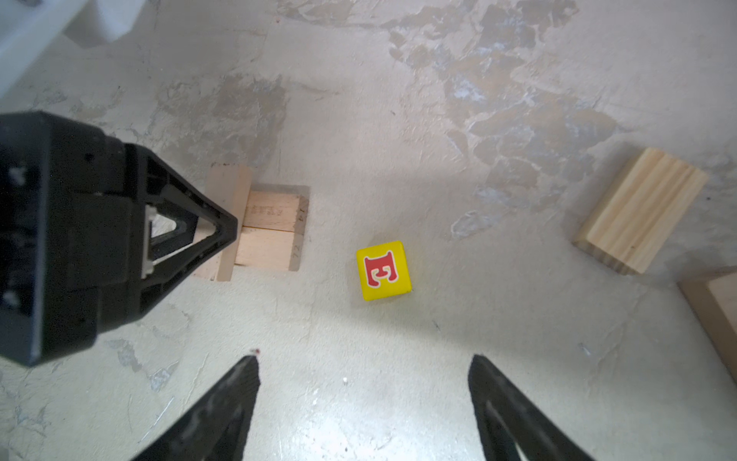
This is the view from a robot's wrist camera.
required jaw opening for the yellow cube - 0.028 m
